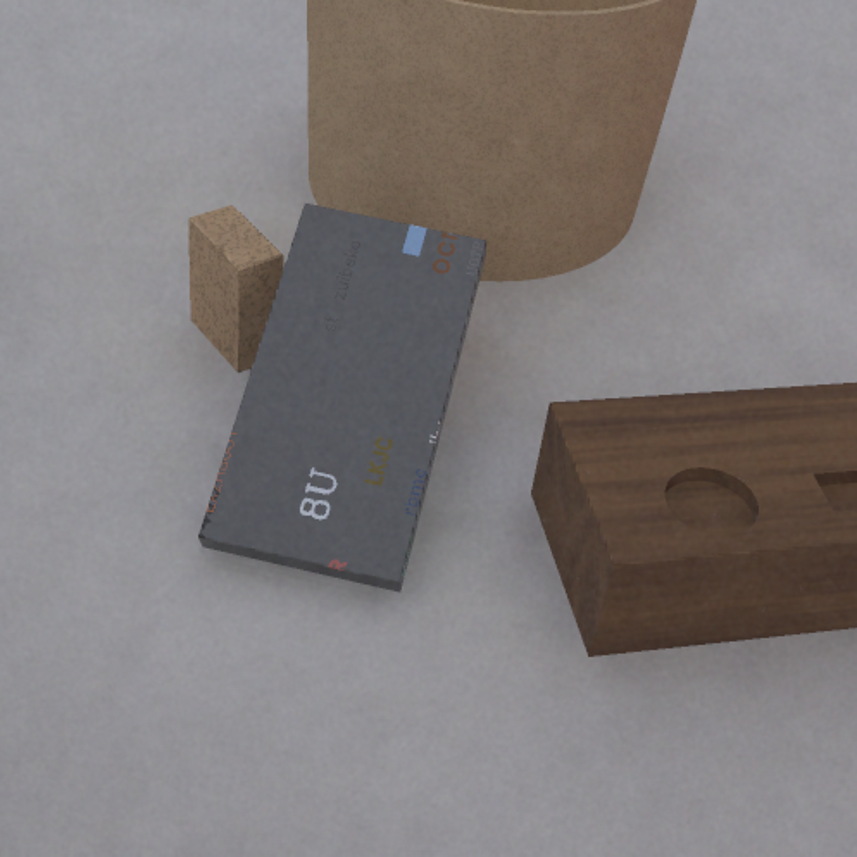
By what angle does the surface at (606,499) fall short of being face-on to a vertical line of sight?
0°
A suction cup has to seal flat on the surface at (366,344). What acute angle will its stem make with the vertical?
25°
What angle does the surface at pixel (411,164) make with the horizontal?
87°
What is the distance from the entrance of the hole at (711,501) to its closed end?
0.007 m
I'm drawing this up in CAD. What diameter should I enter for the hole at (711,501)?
0.034 m
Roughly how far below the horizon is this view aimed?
43°
